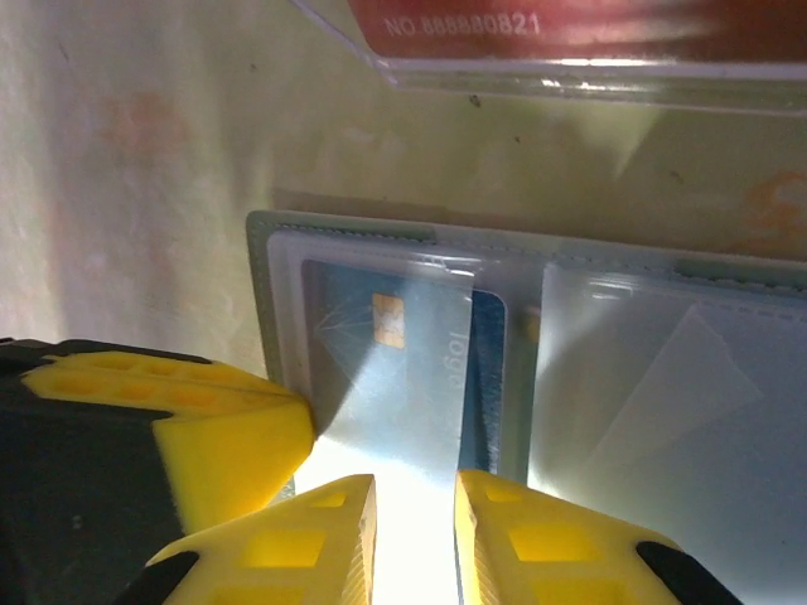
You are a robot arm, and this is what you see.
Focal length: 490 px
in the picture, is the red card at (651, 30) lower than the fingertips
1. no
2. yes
1
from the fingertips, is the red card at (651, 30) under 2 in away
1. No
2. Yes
1
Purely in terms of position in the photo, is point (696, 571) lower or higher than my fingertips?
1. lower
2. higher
1
